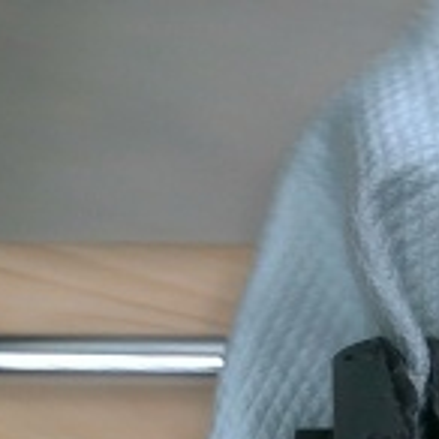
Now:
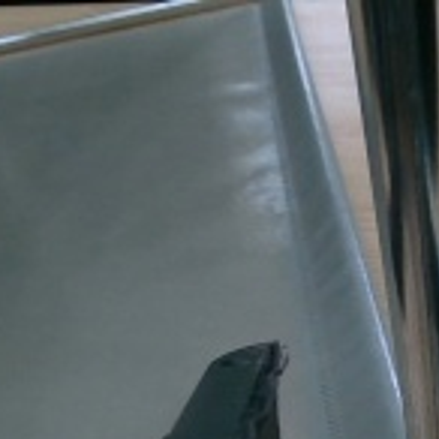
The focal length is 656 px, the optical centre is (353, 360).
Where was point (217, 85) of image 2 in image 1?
out of view
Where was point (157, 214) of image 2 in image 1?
out of view
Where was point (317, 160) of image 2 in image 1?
out of view
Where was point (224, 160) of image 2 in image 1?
out of view
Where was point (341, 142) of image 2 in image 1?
out of view
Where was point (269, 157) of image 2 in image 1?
out of view
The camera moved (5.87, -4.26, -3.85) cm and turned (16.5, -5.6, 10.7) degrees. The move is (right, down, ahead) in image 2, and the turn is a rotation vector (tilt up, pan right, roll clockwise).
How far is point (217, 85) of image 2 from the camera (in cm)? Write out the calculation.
Match in image 1: out of view, so can't triangulate
Estimated depth ≈ 39.4 cm
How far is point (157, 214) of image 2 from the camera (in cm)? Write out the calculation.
Match in image 1: out of view, so can't triangulate
Estimated depth ≈ 30.5 cm
